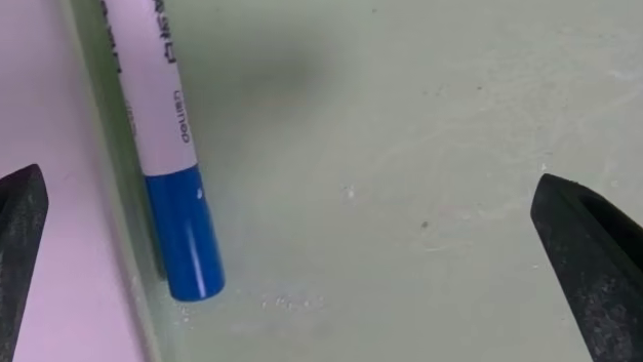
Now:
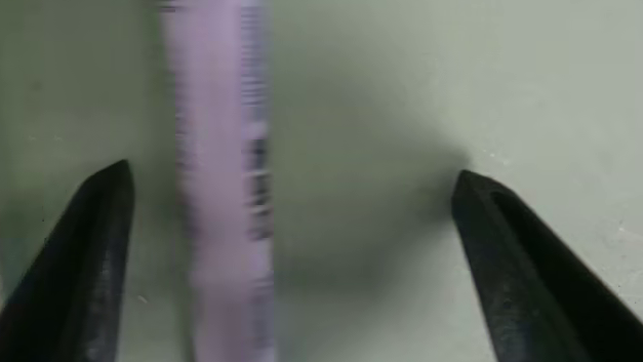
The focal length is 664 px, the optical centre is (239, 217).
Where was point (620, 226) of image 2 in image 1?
[515, 19]
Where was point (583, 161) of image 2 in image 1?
out of view
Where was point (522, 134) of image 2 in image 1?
out of view
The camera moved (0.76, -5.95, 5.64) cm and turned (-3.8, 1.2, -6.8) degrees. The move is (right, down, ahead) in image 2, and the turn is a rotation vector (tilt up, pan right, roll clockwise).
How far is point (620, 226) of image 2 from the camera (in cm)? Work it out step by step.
Match in image 1: (515, 19)
Lens distortion: small
Corrected for the turn = (515, 19) rotated by (3.8, -1.2, 6.8) degrees = (529, 6)
Parallax in y = 6 − 226 = -220 px
Pixels from centre = 6 − 217 = -211 px
Depth = (focal length × move down − pixels from centre × move ahead) ÷ parallax = (664 × (-5.95) − (-211) × 5.64) ÷ (-220) = (-3950.8 − (-1190.04)) ÷ (-220) = -2760.76 ÷ (-220) = 12.5 cm
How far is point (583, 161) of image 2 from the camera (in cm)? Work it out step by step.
Match in image 1: out of view, so can't triangulate
Depth by eye ≈ 12.0 cm
